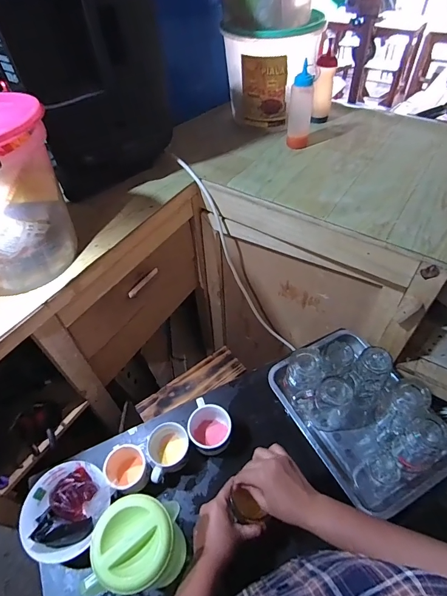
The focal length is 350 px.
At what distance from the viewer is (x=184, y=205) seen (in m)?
0.87

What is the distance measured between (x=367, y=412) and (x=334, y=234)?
0.41 m

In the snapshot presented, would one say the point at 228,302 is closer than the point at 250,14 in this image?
No

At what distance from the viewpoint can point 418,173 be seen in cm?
82.0

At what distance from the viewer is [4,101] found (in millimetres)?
585

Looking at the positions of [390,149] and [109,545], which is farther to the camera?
[390,149]

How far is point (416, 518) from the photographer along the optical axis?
1135 millimetres

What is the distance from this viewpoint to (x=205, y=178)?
845mm

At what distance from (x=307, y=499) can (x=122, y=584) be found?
0.26 meters

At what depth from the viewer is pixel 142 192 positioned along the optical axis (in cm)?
83.9

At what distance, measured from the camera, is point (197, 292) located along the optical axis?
3.746ft

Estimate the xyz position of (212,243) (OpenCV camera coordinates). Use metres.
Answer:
(-0.031, -0.153, 0.979)

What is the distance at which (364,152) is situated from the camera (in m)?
0.89

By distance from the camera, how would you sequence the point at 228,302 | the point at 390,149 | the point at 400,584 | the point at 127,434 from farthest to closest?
the point at 228,302
the point at 390,149
the point at 127,434
the point at 400,584

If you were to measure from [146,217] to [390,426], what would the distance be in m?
0.66

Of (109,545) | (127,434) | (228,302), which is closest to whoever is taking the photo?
(109,545)

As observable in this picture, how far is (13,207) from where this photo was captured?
1.738ft

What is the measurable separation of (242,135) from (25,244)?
2.230 feet

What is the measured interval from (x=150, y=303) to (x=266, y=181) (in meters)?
0.43

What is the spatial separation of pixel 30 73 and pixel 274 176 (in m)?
0.52

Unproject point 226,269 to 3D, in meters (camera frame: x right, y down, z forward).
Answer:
(0.008, -0.085, 1.044)

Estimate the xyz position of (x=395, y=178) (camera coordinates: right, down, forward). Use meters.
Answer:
(0.394, -0.274, 0.810)

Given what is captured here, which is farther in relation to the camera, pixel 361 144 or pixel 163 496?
pixel 361 144
